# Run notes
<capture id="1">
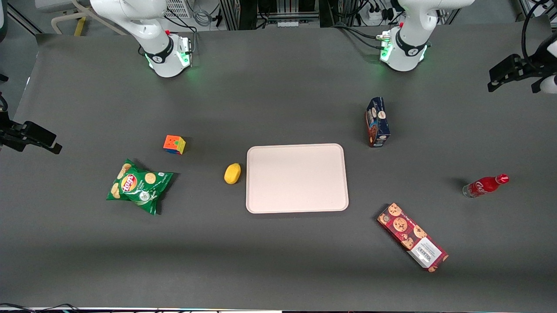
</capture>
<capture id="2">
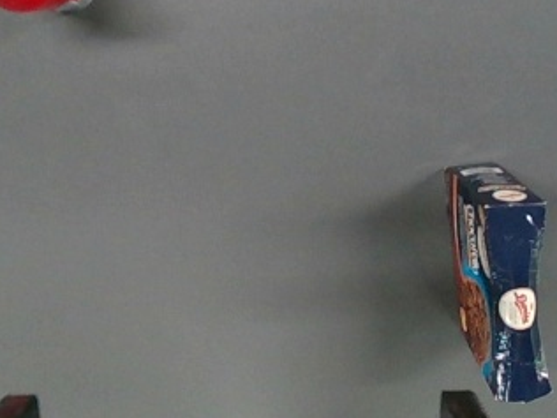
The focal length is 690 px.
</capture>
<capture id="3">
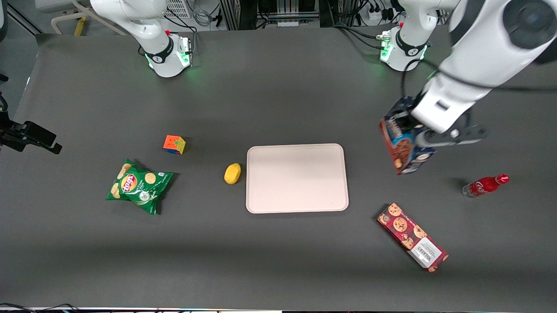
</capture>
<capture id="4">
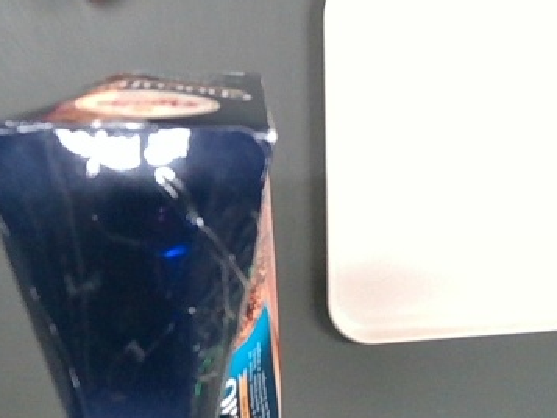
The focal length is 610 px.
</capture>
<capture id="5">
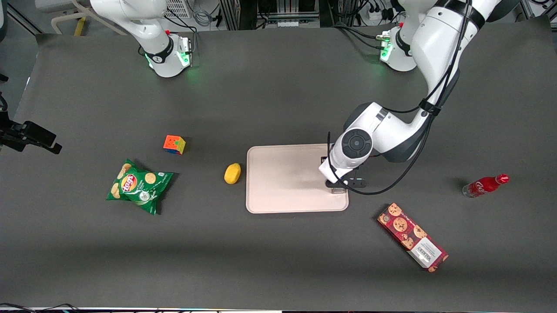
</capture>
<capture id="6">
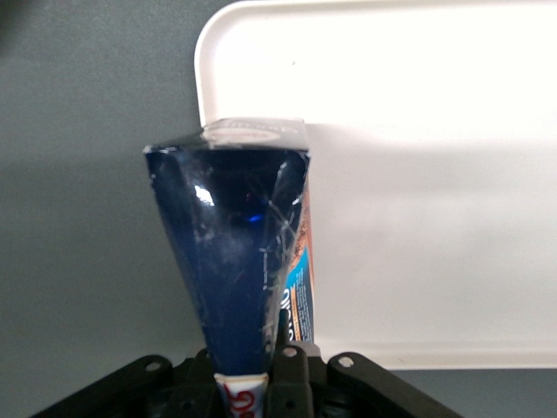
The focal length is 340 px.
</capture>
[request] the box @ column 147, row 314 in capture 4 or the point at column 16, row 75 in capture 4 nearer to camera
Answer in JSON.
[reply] {"answer": "box @ column 147, row 314 in capture 4"}
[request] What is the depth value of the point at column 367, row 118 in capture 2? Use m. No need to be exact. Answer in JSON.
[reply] {"answer_m": 0.57}
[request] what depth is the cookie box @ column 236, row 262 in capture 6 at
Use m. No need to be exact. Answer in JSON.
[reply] {"answer_m": 0.08}
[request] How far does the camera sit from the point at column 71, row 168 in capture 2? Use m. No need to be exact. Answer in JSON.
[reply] {"answer_m": 0.59}
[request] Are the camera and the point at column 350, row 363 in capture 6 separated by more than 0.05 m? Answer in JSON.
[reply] {"answer": true}
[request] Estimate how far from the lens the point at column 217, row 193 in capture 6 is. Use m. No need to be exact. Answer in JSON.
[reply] {"answer_m": 0.08}
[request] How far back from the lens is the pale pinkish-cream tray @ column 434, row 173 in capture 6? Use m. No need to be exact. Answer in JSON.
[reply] {"answer_m": 0.21}
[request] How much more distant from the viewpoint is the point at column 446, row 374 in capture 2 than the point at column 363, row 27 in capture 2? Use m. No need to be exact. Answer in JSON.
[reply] {"answer_m": 0.10}
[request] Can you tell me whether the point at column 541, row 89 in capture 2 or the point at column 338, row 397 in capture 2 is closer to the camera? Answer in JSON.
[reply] {"answer": "point at column 541, row 89 in capture 2"}
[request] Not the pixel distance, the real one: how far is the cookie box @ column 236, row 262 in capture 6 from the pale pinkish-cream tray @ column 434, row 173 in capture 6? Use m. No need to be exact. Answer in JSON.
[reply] {"answer_m": 0.17}
